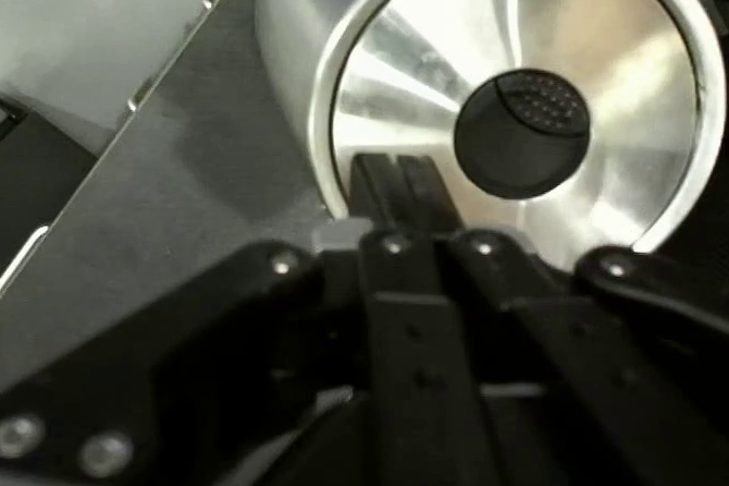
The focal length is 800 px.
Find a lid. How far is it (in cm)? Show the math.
Position in the image: (532, 71)
Endpoints: (364, 22), (717, 145)
Span in pixels = √((717 - 364)² + (145 - 22)²) = 374 px
True span ≈ 10.7 cm
Depth = focal length · true span / span in pixels = 800 · 10.7 / 374 = 22.9 cm
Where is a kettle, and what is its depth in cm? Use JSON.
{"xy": [489, 40], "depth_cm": 21.6}
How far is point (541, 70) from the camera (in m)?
0.217
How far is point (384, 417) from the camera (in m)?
0.081
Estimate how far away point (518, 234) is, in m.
0.229
